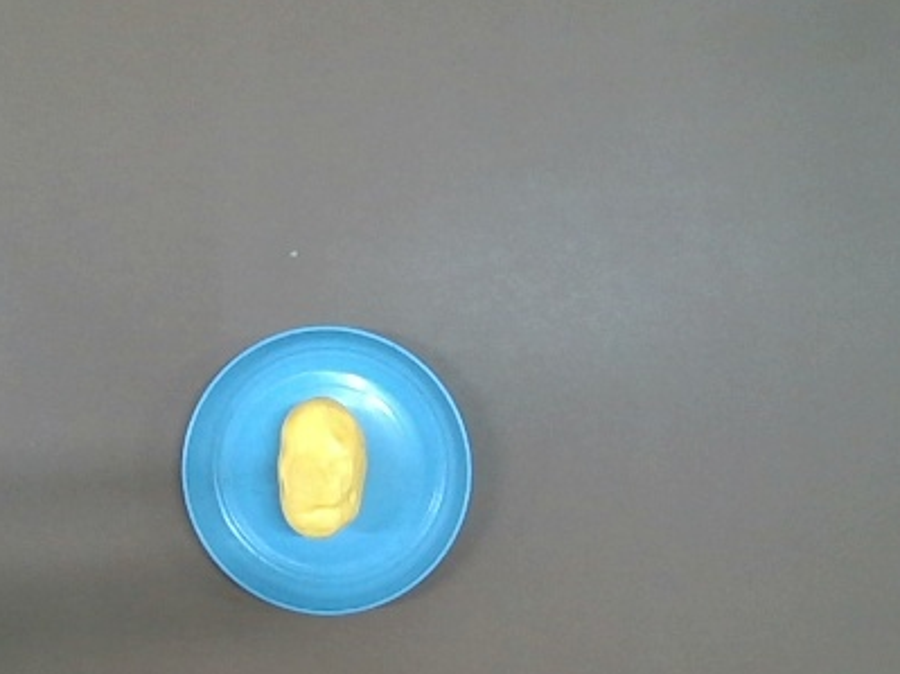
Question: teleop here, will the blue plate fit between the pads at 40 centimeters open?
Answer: Yep.

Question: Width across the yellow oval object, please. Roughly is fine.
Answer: Approx. 6 centimeters.

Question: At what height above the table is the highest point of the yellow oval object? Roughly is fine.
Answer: Approx. 6 centimeters.

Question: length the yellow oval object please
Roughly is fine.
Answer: Approx. 9 centimeters.

